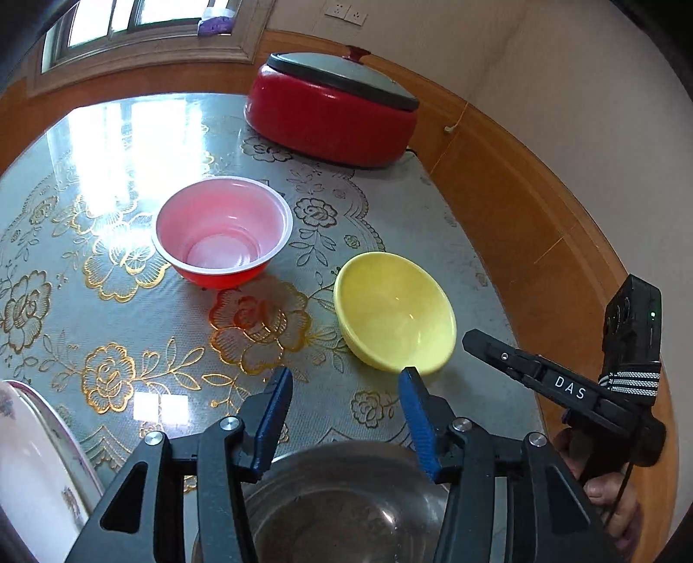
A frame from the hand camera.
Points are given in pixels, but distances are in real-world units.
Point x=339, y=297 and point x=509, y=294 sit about 43.3 inches from each other.
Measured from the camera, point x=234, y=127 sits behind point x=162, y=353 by 8.1 inches.
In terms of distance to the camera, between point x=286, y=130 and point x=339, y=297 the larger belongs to point x=286, y=130.
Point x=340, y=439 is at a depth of 7.2 inches.
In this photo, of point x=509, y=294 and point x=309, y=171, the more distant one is point x=509, y=294.
